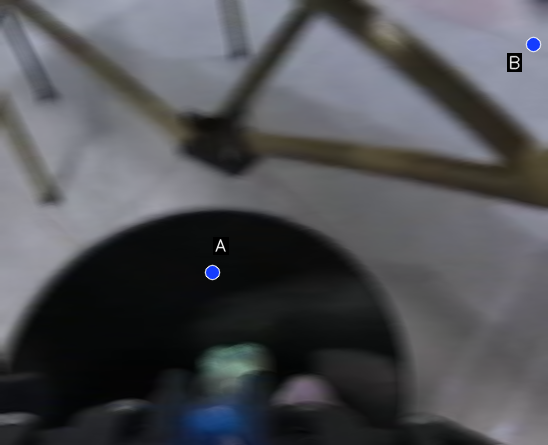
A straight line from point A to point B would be 86.4 cm long.
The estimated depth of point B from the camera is 89.1 cm.
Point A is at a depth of 34.9 cm.
